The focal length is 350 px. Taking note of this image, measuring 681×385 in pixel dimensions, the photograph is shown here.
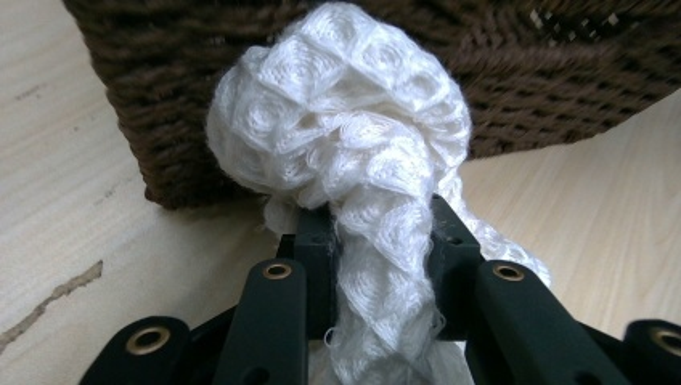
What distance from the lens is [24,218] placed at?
0.416 feet

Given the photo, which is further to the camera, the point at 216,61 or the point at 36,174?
the point at 36,174

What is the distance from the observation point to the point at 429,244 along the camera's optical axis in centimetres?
7.5

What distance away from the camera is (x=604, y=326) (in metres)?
0.167

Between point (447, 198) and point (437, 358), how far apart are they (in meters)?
0.043

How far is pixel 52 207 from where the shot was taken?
0.428 feet

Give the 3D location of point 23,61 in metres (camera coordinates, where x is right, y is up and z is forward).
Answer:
(-0.139, 0.057, 0.152)

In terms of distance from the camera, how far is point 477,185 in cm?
18.4

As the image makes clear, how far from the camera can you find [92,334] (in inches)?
4.62

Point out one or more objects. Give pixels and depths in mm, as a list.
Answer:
- white waffle-weave cloth [354,151]: 73 mm

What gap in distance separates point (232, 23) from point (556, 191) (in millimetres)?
192

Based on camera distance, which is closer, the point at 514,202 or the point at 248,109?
the point at 248,109

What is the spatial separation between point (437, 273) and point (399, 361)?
0.020 m

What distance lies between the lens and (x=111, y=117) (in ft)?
0.495

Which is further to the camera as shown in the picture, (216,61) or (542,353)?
(216,61)

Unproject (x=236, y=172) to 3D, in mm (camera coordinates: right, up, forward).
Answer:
(-24, 5, 80)

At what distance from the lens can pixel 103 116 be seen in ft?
0.493

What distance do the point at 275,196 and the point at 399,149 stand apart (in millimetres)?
36
